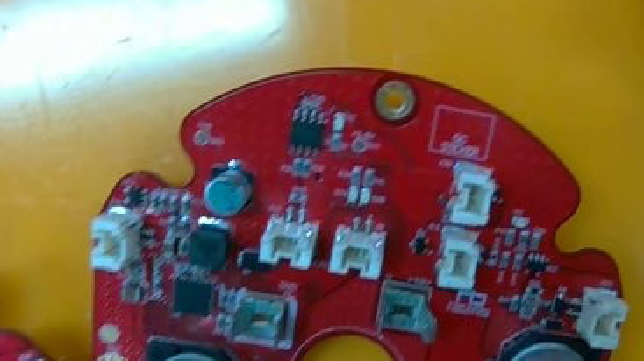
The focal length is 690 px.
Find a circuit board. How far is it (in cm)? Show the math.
Position in the image: (351, 316)
Opposite edges: (93, 307), (629, 307)
Apparent span = 629 - 93 = 536 px
Real span ≈ 9.1 cm
Depth = focal length × real span / apparent span = 690 × 9.1 / 536 = 11.7 cm
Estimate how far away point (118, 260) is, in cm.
10.9
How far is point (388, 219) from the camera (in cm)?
11.4
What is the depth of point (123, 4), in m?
0.12
